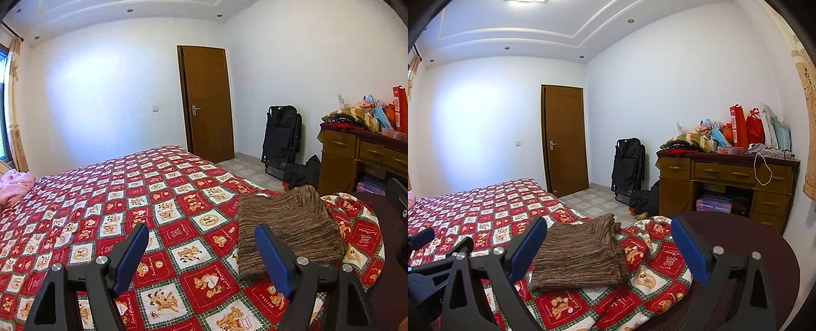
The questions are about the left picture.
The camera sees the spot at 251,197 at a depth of 444 mm.
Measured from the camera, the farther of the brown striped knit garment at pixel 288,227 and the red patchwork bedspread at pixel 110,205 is the red patchwork bedspread.
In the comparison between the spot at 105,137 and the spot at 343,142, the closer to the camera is the spot at 343,142.
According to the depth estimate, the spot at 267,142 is 2152 mm from the camera.
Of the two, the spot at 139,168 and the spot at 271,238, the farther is the spot at 139,168.
